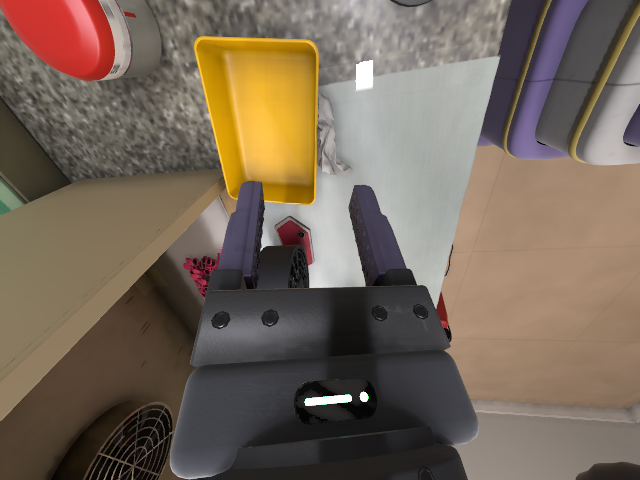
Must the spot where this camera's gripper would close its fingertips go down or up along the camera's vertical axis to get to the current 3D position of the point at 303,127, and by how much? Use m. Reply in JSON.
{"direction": "up", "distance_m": 0.077}

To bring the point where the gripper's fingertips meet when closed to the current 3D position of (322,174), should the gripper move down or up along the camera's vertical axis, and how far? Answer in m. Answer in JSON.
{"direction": "up", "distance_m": 0.042}

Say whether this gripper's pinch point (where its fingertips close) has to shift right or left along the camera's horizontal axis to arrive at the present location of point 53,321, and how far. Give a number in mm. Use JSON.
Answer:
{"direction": "left", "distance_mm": 110}

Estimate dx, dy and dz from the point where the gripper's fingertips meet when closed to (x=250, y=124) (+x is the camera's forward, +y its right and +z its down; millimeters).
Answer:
(86, -57, -81)

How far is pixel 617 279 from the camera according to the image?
3.930ft

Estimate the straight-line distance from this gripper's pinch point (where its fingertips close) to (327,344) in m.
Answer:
0.084

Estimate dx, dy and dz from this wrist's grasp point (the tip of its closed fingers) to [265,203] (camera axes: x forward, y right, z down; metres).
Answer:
(0.139, -0.056, -0.017)

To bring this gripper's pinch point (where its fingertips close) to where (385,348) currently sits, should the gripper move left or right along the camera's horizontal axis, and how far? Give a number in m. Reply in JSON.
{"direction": "right", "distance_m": 0.024}

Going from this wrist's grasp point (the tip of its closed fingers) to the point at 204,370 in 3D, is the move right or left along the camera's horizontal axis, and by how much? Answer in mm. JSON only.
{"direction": "left", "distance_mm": 21}

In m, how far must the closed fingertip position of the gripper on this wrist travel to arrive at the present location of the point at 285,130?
0.117

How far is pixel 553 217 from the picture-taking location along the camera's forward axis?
3.383 ft

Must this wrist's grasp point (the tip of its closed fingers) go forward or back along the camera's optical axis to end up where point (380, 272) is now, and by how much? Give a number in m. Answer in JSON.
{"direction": "back", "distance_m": 0.037}

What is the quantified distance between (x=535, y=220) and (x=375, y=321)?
136.8 centimetres

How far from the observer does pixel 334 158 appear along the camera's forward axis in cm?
22.0

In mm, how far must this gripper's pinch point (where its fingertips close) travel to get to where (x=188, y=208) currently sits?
107

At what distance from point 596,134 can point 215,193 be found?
0.467 meters

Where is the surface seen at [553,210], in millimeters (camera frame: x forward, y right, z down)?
(1012, 1007, -127)

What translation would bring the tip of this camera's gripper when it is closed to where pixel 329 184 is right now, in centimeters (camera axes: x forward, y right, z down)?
(11.7, 1.6, -3.3)

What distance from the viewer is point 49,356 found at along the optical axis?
0.096 metres

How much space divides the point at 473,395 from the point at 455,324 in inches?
46.56
